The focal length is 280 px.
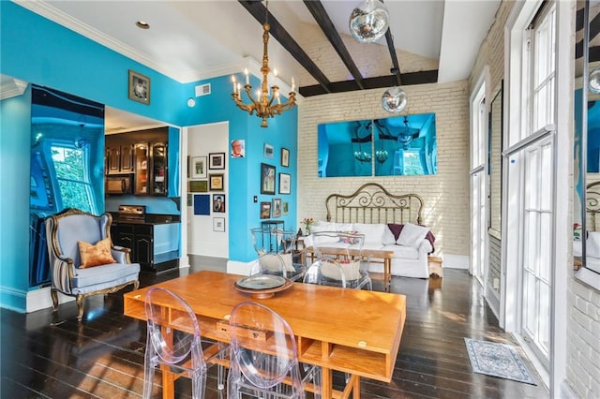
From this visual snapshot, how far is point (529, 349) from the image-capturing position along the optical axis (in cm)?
250

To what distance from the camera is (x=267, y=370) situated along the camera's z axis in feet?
4.85

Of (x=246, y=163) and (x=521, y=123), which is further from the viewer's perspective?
(x=246, y=163)

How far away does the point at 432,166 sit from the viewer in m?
6.00

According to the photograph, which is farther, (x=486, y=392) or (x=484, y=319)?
(x=484, y=319)

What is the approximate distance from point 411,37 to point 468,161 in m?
2.66

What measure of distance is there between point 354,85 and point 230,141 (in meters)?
3.20

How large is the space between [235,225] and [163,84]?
293cm

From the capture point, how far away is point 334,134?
6844 millimetres

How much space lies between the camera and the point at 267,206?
583cm

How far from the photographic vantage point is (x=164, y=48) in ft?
14.9

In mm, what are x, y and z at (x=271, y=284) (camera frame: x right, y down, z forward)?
(-198, 587, 1961)

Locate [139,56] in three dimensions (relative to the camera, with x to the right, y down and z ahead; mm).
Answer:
(-2659, -2365, 4691)

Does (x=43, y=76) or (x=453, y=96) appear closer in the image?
(x=43, y=76)

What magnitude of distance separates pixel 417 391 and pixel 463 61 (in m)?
5.09

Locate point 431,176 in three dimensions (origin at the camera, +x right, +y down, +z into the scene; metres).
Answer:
(2.80, -0.49, 6.03)

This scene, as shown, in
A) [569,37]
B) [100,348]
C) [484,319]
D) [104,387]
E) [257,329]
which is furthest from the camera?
[484,319]

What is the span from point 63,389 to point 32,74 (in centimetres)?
355

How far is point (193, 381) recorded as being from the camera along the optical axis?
161 centimetres

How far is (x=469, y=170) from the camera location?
5.60m

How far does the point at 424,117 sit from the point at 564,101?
14.8 ft

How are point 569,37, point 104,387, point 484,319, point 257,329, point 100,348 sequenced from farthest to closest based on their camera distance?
point 484,319 → point 100,348 → point 104,387 → point 569,37 → point 257,329

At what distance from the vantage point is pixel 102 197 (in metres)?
4.27
